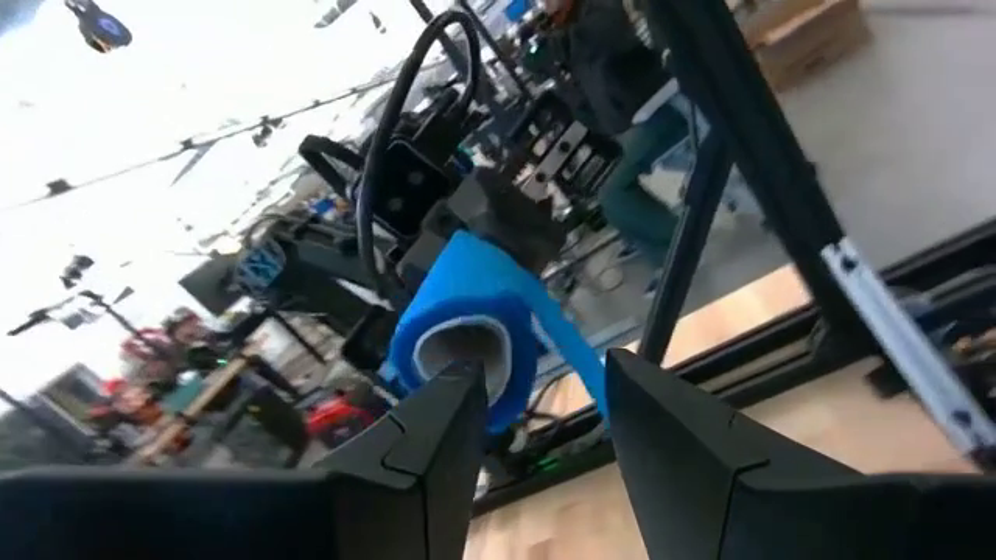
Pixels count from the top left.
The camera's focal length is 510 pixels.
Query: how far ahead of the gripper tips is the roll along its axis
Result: ~5 centimetres.
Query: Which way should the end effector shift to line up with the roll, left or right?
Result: Left.
